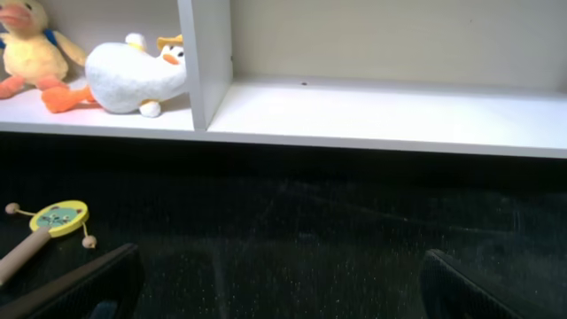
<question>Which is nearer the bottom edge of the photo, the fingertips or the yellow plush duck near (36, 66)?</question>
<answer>the fingertips</answer>
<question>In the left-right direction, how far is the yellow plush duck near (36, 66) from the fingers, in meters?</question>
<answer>0.315 to the left</answer>
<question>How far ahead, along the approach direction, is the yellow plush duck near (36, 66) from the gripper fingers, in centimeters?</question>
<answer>29.8</answer>
